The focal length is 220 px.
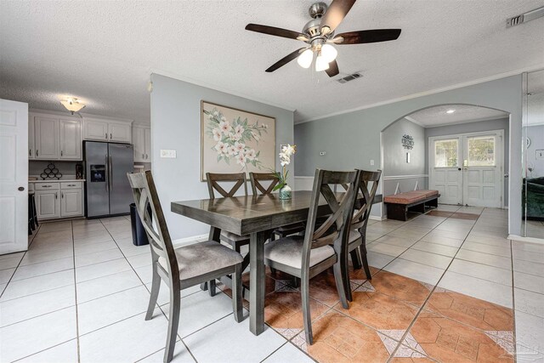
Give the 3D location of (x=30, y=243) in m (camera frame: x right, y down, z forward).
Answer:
(-3.59, 0.92, 3.28)

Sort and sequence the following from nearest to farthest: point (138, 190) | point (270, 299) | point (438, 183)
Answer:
point (138, 190) < point (270, 299) < point (438, 183)

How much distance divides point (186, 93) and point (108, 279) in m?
2.66

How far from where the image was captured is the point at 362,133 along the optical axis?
5.05 m

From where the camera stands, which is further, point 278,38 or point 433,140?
point 433,140

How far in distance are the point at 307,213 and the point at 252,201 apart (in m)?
0.66

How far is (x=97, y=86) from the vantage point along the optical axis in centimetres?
359

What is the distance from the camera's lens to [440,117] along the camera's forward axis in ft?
20.5

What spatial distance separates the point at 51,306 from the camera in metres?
1.71

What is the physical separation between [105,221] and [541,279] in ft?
22.4

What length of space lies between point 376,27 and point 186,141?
285 centimetres

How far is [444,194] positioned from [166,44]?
8333mm

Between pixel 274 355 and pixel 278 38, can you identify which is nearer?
pixel 274 355

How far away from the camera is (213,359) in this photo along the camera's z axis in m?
1.21

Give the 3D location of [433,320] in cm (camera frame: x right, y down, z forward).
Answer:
(110, 95, 150)

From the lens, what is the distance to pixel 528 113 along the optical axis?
323cm

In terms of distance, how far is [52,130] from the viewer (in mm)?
4984

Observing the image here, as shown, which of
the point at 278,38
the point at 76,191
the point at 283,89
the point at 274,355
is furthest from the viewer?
the point at 76,191

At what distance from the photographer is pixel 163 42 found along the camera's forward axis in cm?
244

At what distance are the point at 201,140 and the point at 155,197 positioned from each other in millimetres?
2599

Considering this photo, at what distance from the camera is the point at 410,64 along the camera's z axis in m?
3.01

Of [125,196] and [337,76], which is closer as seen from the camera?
[337,76]

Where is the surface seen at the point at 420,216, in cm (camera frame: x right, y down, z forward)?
(343, 81, 510)
